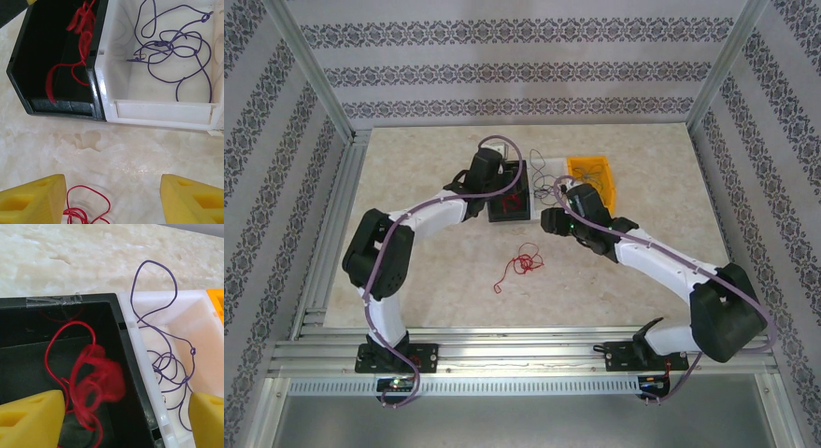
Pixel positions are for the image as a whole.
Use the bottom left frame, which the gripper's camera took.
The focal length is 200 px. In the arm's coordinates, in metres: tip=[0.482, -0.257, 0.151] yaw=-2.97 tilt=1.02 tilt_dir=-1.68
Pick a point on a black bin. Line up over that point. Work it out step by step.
Black bin: at (128, 357)
Spot straight below the gripper: (74, 420)
Gap right in the image ≈ 0.025 m
Gap up in the image ≈ 0.043 m
Image right, in the arm's axes = (cos(yaw), sin(yaw)) = (cos(-2.97), sin(-2.97)) = (-0.985, -0.171)
Image up, in the arm's axes = (-sin(yaw), cos(yaw)) = (0.171, -0.985)
Move = gap right × image right + gap up × image up = 0.025 × (-0.985, -0.171) + 0.043 × (0.171, -0.985) = (-0.017, -0.047) m
Goal = tip + move = (0.482, -0.257) + (-0.017, -0.047) = (0.465, -0.304) m
Distance to move = √((-0.017)² + (-0.047)²) = 0.050 m
Lined up before moving (within 0.02 m)? 0.050 ≥ 0.02, so no
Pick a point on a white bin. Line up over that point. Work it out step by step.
White bin: at (209, 337)
Spot straight below the gripper: (74, 420)
Gap right in the image ≈ 0.134 m
Gap up in the image ≈ 0.089 m
Image right, in the arm's axes = (cos(yaw), sin(yaw)) = (cos(-2.97), sin(-2.97)) = (-0.985, -0.171)
Image up, in the arm's axes = (-sin(yaw), cos(yaw)) = (0.171, -0.985)
Move = gap right × image right + gap up × image up = 0.134 × (-0.985, -0.171) + 0.089 × (0.171, -0.985) = (-0.117, -0.111) m
Goal = tip + move = (0.482, -0.257) + (-0.117, -0.111) = (0.365, -0.368) m
Distance to move = √((-0.117)² + (-0.111)²) = 0.161 m
Lined up before moving (within 0.02 m)? 0.161 ≥ 0.02, so no
